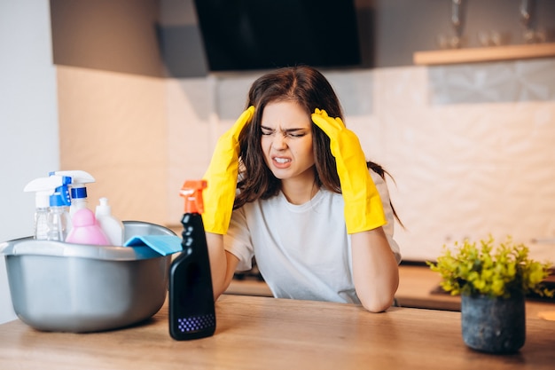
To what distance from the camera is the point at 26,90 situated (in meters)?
2.43

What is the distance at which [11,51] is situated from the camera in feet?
7.98

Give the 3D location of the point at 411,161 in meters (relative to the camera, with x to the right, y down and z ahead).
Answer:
(0.57, -0.10, 2.74)

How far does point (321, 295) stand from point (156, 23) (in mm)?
1920

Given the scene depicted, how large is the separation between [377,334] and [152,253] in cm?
46

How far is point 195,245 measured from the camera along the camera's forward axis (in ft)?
3.88

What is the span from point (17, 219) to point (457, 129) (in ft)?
5.83

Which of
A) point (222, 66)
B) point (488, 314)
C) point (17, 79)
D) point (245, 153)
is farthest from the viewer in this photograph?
point (222, 66)

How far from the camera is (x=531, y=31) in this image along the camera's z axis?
2.51 m

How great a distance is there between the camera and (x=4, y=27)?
2.43 metres

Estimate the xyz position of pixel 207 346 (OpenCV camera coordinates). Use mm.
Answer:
(-128, 293, 1166)

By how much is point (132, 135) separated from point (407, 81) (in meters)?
1.24

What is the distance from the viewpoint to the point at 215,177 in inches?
62.8

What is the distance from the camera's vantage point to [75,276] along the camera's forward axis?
120 cm

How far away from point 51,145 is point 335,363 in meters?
1.70

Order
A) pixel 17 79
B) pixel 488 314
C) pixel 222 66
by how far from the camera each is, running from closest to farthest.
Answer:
1. pixel 488 314
2. pixel 17 79
3. pixel 222 66

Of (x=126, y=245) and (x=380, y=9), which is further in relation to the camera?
(x=380, y=9)

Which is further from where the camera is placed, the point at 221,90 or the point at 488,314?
the point at 221,90

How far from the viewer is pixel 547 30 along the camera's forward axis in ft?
8.18

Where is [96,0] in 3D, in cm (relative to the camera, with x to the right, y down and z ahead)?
(-75, -76, 265)

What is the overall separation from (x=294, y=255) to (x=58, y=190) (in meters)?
0.68

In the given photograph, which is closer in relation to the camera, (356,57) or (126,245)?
(126,245)

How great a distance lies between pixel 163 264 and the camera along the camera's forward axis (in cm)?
131
